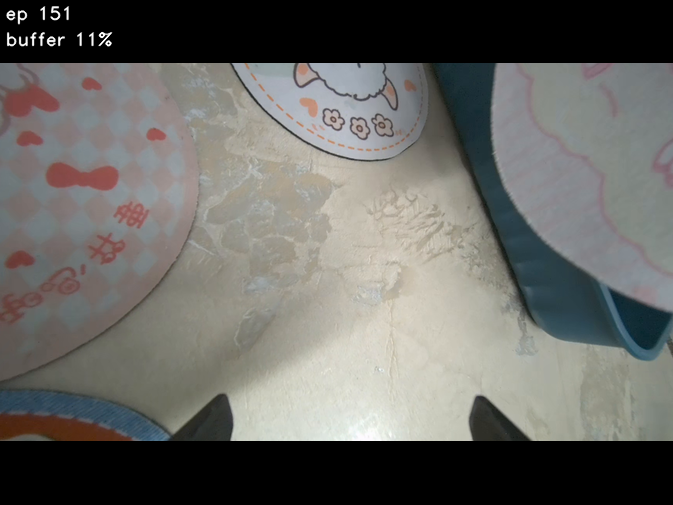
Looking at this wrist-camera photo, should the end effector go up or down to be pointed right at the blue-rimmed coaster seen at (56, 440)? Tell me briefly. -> Down.
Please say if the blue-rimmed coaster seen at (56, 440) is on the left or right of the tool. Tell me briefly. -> Left!
